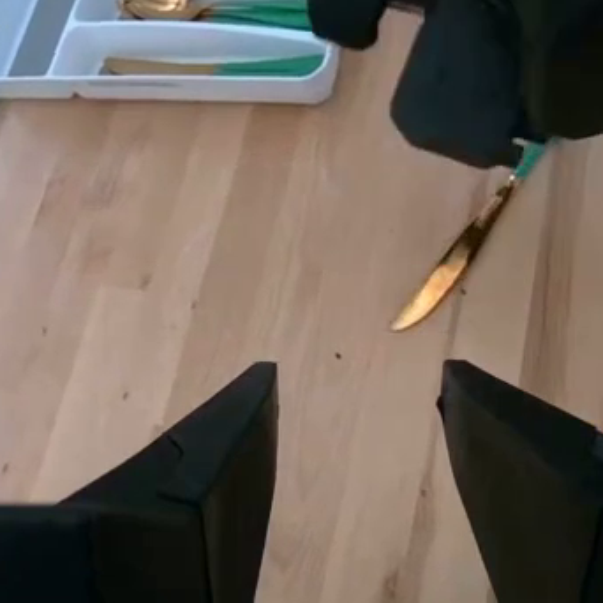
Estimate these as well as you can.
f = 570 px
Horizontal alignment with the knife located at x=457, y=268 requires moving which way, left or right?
right
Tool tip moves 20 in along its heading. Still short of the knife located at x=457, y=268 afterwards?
no
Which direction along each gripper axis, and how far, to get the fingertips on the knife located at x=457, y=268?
3.6 in right, 2.4 in down and 10.5 in forward
